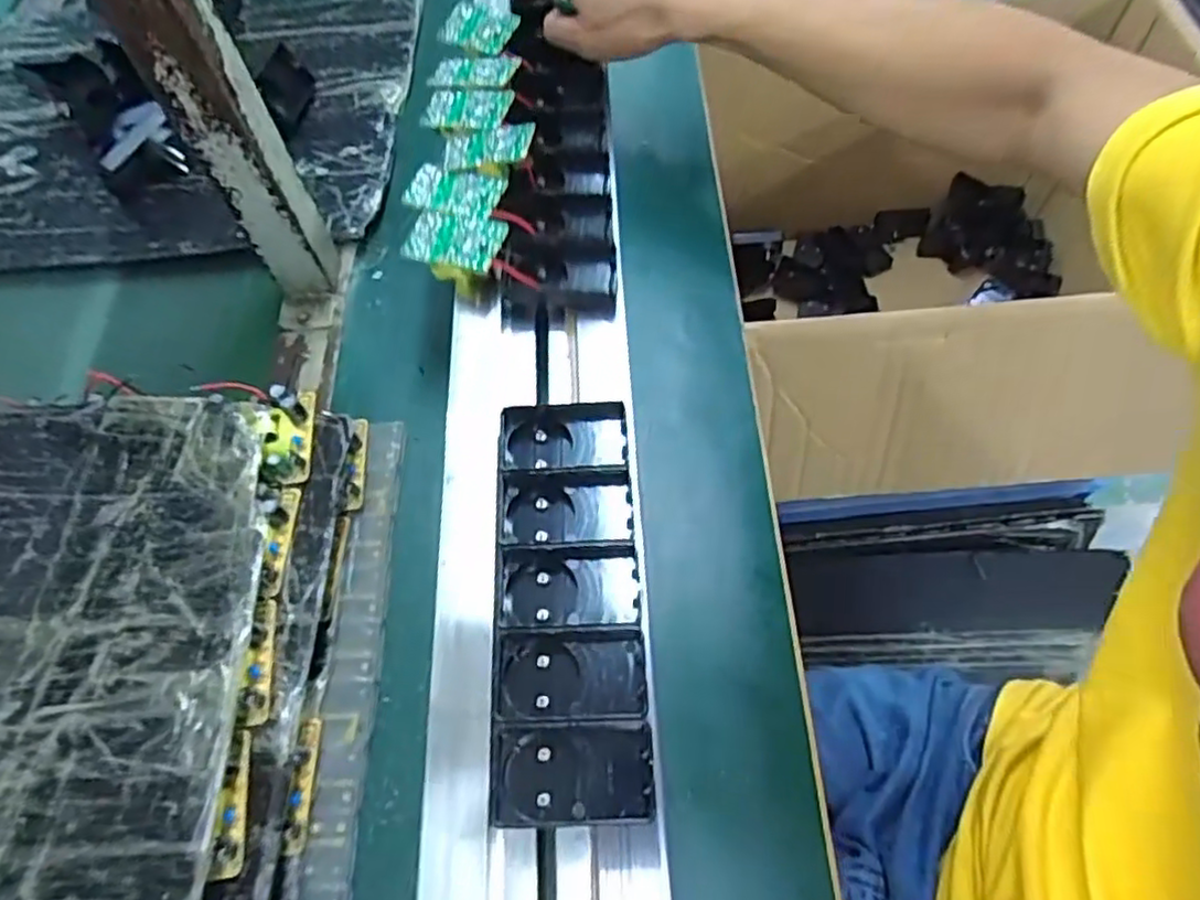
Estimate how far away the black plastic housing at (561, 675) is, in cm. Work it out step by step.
Edge pixels: (494, 677), (645, 674)
True size ~ 7.3 cm
Size in the image = sqrt((645 - 494)**2 + (677 - 674)**2) = 151 px
Focal length ~ 730 px
Depth = focal length * true size / size in the image = 730 * 7.3 / 151 = 35.3 cm
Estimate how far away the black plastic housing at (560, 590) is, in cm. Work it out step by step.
Edge pixels: (498, 593), (639, 593)
True size ~ 7.2 cm
Size in the image = 639 - 498 = 141 px
Depth = focal length * true size / size in the image = 730 * 7.2 / 141 = 37.3 cm
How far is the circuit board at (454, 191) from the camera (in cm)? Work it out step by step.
Edge pixels: (408, 184), (501, 199)
True size ~ 6.1 cm
Size in the image = sqrt((501 - 408)**2 + (199 - 184)**2) = 94 px
Depth = focal length * true size / size in the image = 730 * 6.1 / 94 = 47.4 cm
